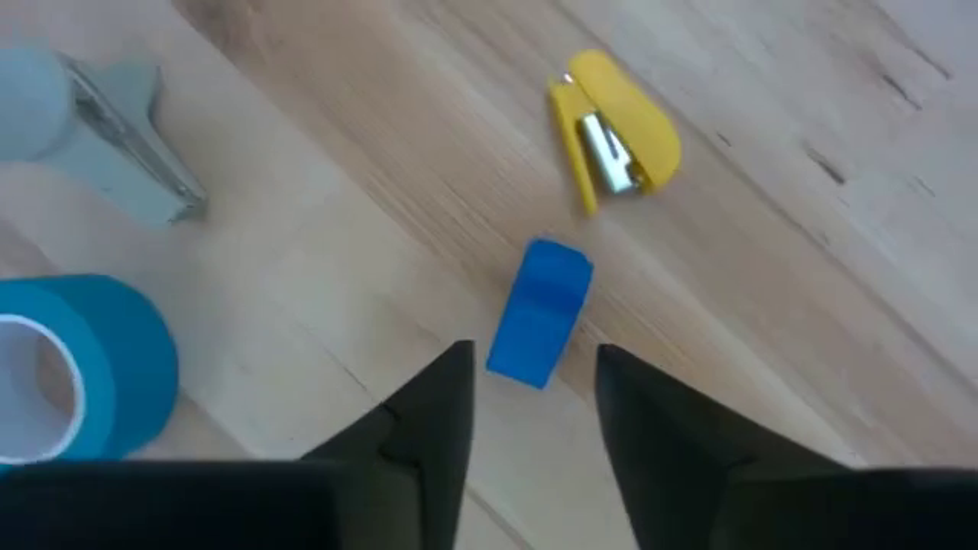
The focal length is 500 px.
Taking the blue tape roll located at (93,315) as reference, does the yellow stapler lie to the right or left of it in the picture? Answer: right
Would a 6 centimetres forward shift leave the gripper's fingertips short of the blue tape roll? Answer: no
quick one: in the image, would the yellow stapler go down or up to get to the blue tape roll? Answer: down
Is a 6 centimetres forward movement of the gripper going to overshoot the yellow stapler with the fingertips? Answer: yes
